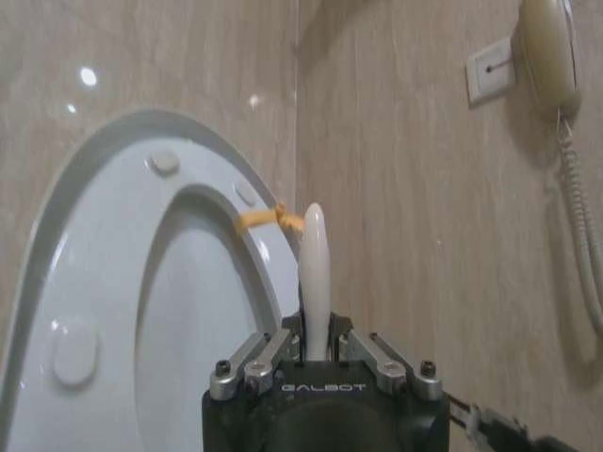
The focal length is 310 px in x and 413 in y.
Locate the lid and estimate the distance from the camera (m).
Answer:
(95,283), 0.275 m

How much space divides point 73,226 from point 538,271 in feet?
2.202

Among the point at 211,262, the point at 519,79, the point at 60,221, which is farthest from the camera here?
the point at 519,79

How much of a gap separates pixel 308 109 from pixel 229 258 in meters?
0.688

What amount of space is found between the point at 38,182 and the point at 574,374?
0.850 meters

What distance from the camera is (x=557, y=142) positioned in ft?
1.787

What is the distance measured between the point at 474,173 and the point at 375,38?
452 mm

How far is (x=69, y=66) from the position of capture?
1.724 ft

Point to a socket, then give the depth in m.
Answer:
[490, 71], 0.656 m

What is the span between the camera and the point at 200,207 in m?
0.442

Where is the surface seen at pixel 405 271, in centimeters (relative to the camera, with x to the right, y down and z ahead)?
(23.5, 6.9, 69.9)

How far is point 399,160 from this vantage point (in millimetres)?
768

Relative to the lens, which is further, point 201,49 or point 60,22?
point 201,49

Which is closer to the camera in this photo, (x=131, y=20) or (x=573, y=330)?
(x=573, y=330)

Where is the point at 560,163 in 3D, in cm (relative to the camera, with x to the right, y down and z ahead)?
(45.7, -9.0, 53.8)

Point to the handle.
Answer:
[314,273]

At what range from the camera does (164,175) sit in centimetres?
38.8

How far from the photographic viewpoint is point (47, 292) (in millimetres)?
241

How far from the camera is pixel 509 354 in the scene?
1.749ft

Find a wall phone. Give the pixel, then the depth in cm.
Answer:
(551, 56), 52.7 cm

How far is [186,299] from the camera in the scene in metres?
0.411
